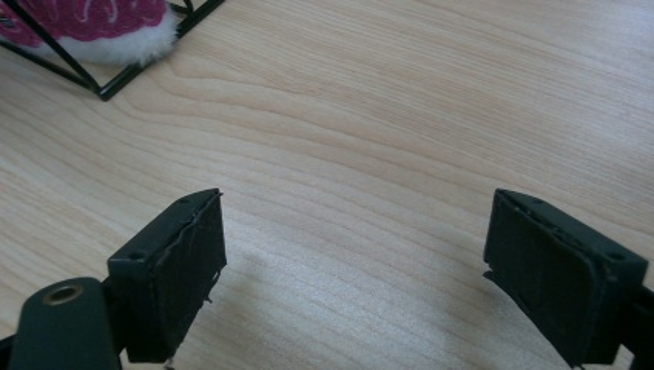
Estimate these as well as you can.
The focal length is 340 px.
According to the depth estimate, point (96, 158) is 5.3 in from the camera.
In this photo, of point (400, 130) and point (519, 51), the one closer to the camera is point (400, 130).
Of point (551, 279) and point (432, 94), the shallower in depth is point (551, 279).
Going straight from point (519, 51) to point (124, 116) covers 7.2 in.
